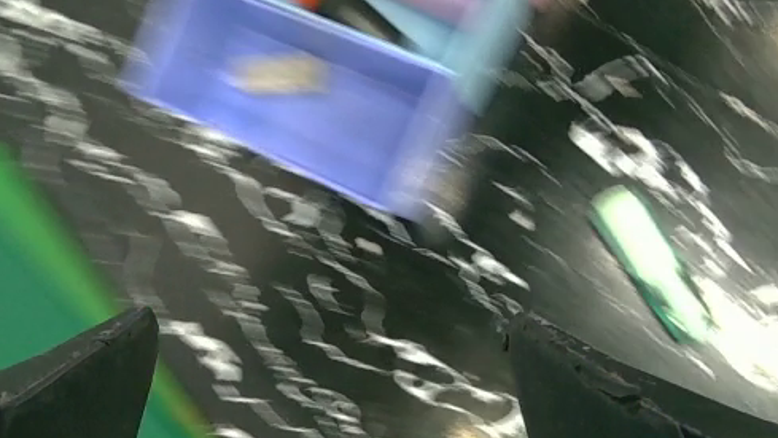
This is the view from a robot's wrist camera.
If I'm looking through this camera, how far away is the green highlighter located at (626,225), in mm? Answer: 318
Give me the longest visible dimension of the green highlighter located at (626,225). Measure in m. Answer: 0.092
